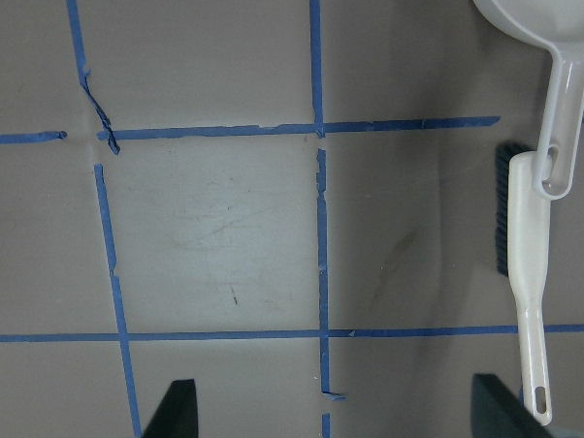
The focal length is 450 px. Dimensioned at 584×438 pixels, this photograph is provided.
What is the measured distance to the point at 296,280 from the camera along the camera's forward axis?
0.52 metres

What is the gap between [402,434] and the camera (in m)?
0.58

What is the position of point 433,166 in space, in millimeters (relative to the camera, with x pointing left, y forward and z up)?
(-148, 472, 55)

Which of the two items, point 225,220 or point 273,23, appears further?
point 225,220

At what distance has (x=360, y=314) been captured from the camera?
0.53m

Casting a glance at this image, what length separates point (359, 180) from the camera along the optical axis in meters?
0.48

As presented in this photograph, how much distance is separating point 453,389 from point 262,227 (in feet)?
1.03

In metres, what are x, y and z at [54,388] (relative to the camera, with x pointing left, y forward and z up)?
(0.303, 0.584, -0.217)

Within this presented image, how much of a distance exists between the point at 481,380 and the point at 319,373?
44.6 centimetres

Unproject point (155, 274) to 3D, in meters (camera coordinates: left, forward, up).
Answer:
(0.157, 0.527, -0.065)

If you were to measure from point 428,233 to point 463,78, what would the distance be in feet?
0.54

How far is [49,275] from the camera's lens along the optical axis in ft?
1.75

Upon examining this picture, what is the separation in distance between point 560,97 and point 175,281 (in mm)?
431

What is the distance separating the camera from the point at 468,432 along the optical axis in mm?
576

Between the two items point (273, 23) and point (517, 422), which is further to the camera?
point (273, 23)

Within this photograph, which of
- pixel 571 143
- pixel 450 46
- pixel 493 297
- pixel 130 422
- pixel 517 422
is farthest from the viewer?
pixel 130 422

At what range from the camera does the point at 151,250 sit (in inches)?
20.41

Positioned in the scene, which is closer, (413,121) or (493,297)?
(413,121)

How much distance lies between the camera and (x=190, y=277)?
52.7 centimetres

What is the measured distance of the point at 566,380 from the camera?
550 mm

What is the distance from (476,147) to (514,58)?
0.297 ft

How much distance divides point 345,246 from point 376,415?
0.23 meters

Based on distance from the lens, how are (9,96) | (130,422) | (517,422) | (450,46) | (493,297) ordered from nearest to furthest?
(517,422)
(450,46)
(9,96)
(493,297)
(130,422)
